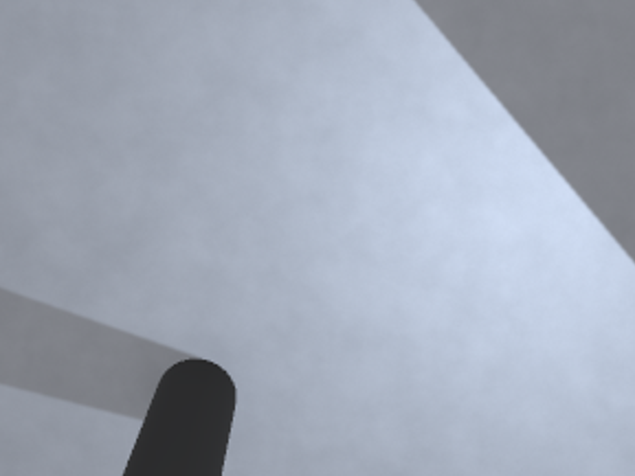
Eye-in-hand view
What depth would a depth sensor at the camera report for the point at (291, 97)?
Roughly 1059 millimeters

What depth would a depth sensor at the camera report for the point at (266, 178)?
Roughly 1082 millimeters

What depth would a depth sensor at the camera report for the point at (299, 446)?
Roughly 1165 millimeters

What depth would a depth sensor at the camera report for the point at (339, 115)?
Roughly 1064 millimeters

